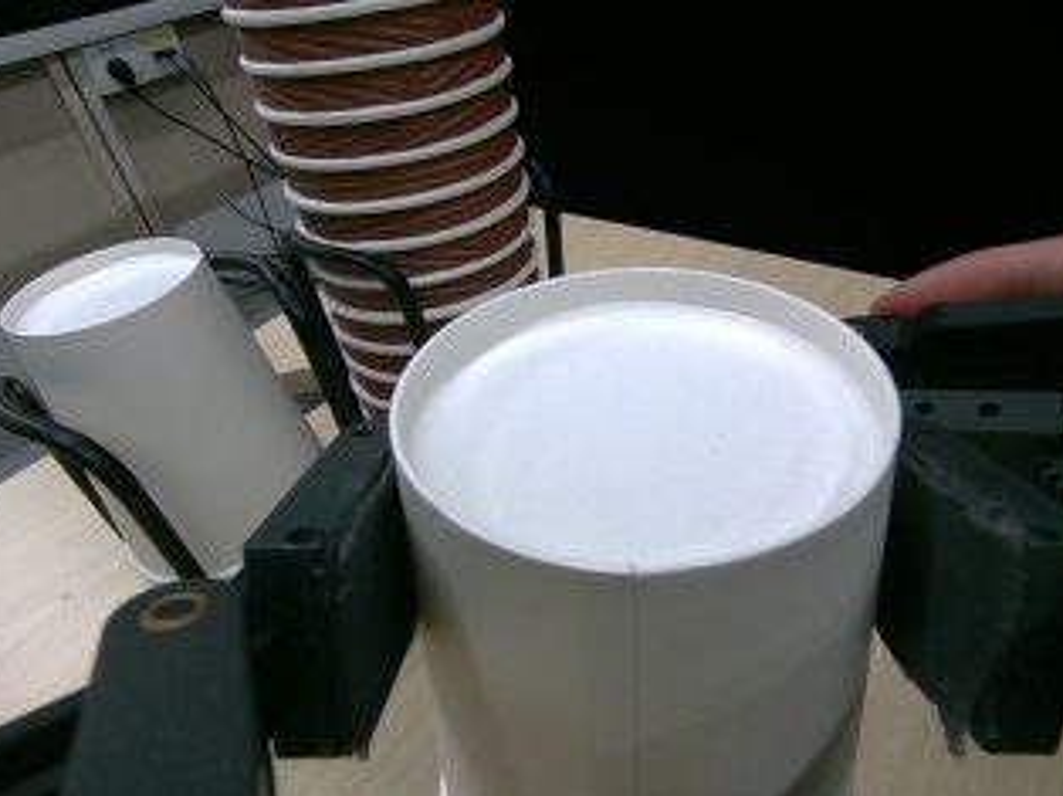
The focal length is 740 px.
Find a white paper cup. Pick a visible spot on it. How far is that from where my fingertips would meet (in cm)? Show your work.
Where the fingertips would meet: at (644, 456), depth ≈ 11.4 cm
White paper cup: at (644, 425), depth ≈ 8.4 cm
Forward = object depth − fingertip depth = 8.4 − 11.4 = -3.0 cm
Right of the fingertips ≈ -0.2 cm
Down from the fingertips ≈ -0.5 cm
Straight-line distance = √(forward² + right² + down²) = √((-3.0)² + (-0.2)² + (-0.5)²) = 3.0 cm
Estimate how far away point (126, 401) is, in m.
0.197
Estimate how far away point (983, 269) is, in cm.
15.7
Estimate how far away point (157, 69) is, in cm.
134.9
